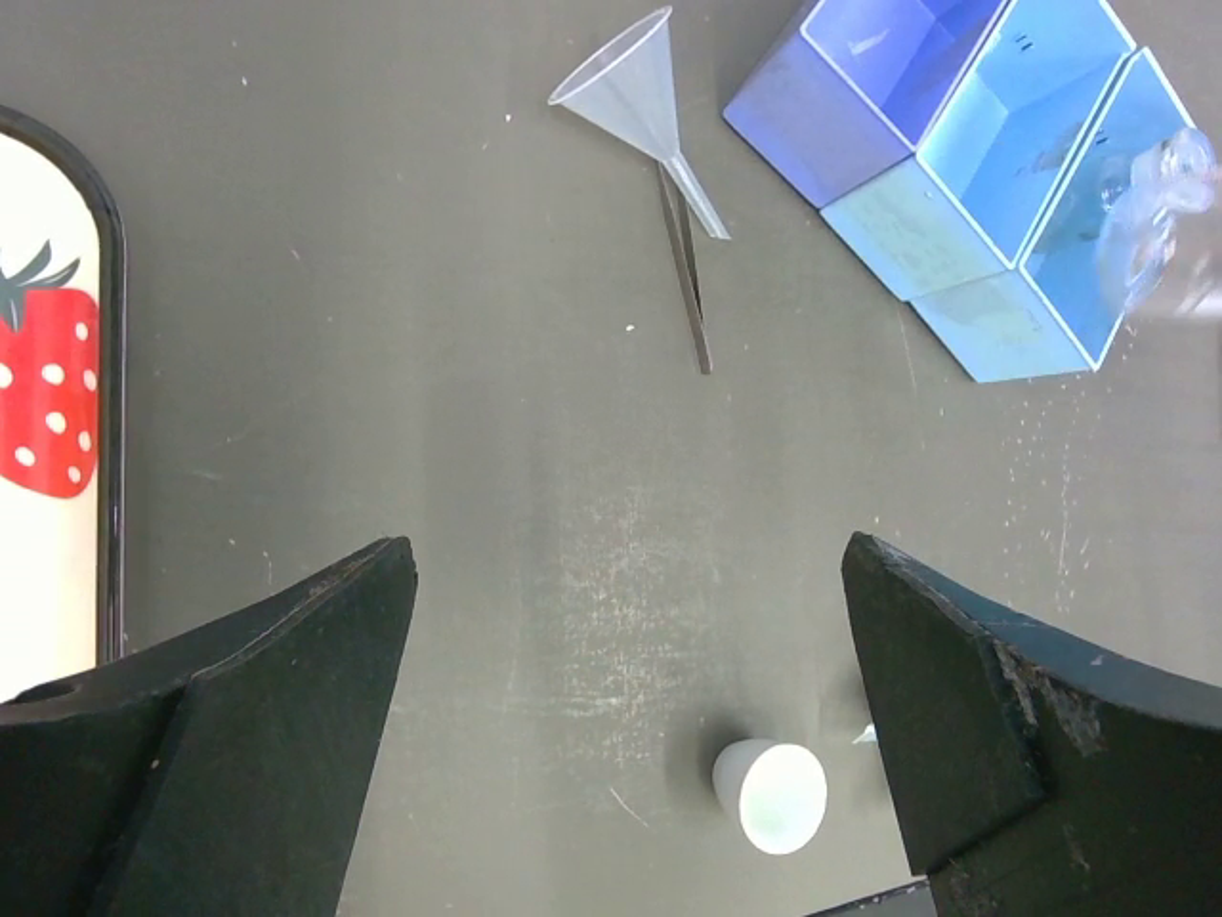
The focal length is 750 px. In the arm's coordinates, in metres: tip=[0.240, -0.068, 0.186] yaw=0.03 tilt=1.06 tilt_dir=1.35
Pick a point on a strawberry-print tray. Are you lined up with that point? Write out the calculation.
Strawberry-print tray: at (62, 230)
Going straight down, the gripper lands at: (457, 558)
Error right in the picture ≈ -0.143 m
Error up in the picture ≈ 0.111 m
Picture right, in the arm's axes = (cos(yaw), sin(yaw)) = (cos(0.03), sin(0.03)) = (1.000, 0.030)
Picture up, in the arm's axes = (-sin(yaw), cos(yaw)) = (-0.030, 1.000)
Move = error right × picture right + error up × picture up = -0.143 × (1.000, 0.030) + 0.111 × (-0.030, 1.000) = (-0.146, 0.107) m
Target = tip + move = (0.240, -0.068) + (-0.146, 0.107) = (0.094, 0.039) m
Length of the move = √((-0.146)² + 0.107²) = 0.181 m
Lined up (within 0.02 m)? 0.181 ≥ 0.02, so no
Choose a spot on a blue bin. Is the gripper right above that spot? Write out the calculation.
Blue bin: at (846, 94)
Going straight down, the gripper lands at: (457, 558)
Error right in the picture ≈ 0.147 m
Error up in the picture ≈ 0.201 m
Picture right, in the arm's axes = (cos(yaw), sin(yaw)) = (cos(0.03), sin(0.03)) = (1.000, 0.030)
Picture up, in the arm's axes = (-sin(yaw), cos(yaw)) = (-0.030, 1.000)
Move = error right × picture right + error up × picture up = 0.147 × (1.000, 0.030) + 0.201 × (-0.030, 1.000) = (0.141, 0.205) m
Target = tip + move = (0.240, -0.068) + (0.141, 0.205) = (0.381, 0.137) m
Length of the move = √(0.141² + 0.205²) = 0.249 m
Lined up (within 0.02 m)? 0.249 ≥ 0.02, so no
